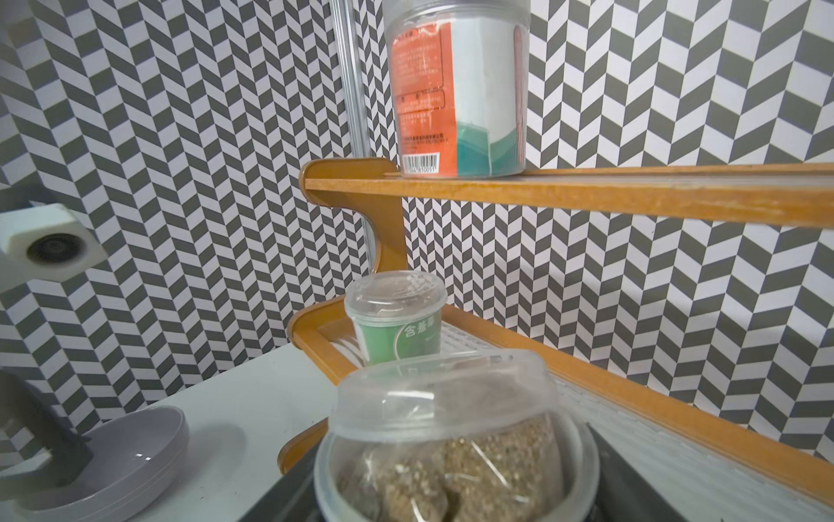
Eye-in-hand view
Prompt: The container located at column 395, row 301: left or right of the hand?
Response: Left, judging by the image.

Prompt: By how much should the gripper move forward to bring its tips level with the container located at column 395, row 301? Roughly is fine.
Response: The container located at column 395, row 301: 0.12 metres.

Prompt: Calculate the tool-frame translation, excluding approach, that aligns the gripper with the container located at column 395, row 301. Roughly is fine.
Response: Shift 0.03 metres to the left and 0.03 metres down.

